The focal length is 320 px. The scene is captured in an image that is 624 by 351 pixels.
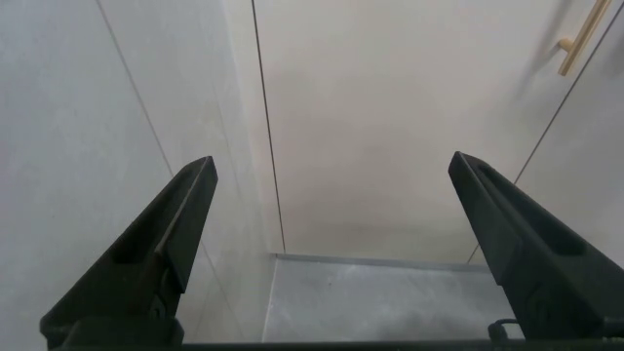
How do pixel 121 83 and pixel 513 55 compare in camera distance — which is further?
pixel 513 55

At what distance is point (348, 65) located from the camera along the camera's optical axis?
39.5 centimetres

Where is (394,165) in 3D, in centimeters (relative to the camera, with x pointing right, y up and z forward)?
(13.2, 2.2, 50.2)

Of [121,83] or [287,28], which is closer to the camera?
[121,83]

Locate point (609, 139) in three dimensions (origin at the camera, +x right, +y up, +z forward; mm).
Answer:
(428, 56, 451)

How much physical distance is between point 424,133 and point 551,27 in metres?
0.180

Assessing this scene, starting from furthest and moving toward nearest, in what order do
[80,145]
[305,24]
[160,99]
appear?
[305,24]
[160,99]
[80,145]

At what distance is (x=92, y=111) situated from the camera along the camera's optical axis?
169 millimetres

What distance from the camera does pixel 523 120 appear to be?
434 millimetres

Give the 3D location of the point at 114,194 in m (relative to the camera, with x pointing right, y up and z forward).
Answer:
(-0.119, -0.009, 0.194)

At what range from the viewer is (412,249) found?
65.7 centimetres

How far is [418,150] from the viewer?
48.0 cm

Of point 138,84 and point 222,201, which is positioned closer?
point 138,84

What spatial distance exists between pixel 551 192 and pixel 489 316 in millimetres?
330

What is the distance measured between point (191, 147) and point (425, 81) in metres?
0.294

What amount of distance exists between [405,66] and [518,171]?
10.50 inches

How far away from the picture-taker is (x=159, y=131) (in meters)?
0.228

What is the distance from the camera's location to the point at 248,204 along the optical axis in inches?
19.52

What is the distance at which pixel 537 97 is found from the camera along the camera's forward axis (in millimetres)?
410

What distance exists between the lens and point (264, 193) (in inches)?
22.05

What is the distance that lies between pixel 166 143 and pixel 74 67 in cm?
9.0

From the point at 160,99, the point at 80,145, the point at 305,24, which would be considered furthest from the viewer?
the point at 305,24

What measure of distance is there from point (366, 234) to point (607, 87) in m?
0.418
